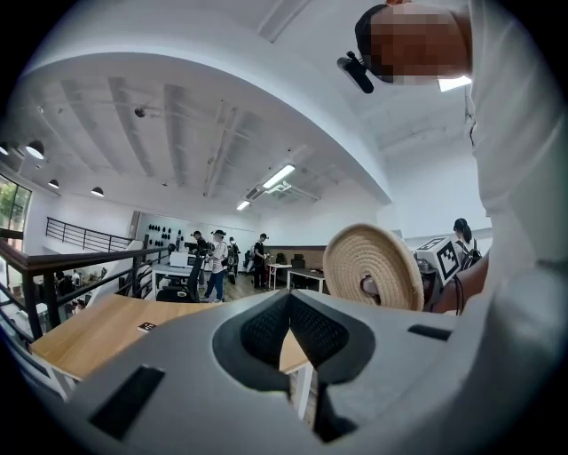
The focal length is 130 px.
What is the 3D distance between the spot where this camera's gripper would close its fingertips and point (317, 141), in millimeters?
1219

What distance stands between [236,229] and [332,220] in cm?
441.8

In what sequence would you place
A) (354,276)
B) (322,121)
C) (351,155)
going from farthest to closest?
(351,155), (322,121), (354,276)

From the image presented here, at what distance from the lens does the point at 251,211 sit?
6282mm

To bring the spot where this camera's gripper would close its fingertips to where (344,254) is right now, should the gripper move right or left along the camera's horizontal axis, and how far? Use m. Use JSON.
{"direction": "right", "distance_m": 0.089}

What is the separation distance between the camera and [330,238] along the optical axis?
3354 mm

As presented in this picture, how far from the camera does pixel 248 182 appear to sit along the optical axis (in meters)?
4.27

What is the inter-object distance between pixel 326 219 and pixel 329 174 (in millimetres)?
1169

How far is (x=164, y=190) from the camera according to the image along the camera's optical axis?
4445mm

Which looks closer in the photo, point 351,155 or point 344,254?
point 344,254

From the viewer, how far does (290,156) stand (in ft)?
9.42

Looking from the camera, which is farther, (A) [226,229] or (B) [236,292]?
(A) [226,229]

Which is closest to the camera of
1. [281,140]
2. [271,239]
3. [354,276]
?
[354,276]

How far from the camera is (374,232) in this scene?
0.17 metres

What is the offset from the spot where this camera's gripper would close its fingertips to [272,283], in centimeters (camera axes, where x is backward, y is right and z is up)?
(-427.5, -50.3, -193.4)

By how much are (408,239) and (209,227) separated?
6.65 metres

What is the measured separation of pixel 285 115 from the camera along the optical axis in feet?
2.58

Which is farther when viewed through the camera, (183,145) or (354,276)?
(183,145)

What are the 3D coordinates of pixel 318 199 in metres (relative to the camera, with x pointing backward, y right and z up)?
(-3.787, 0.919, 0.748)

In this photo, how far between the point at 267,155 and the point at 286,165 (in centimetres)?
79.7

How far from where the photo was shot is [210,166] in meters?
3.32

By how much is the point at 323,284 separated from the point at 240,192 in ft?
14.11

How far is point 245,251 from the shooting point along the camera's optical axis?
20.281 ft

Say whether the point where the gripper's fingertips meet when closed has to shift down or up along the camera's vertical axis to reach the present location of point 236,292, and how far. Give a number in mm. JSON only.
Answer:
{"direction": "down", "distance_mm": 1731}

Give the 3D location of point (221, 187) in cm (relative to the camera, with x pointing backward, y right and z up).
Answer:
(-479.9, -251.5, 144.8)

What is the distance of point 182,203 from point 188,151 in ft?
9.74

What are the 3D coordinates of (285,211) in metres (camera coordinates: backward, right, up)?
(-5.057, -0.041, 0.508)
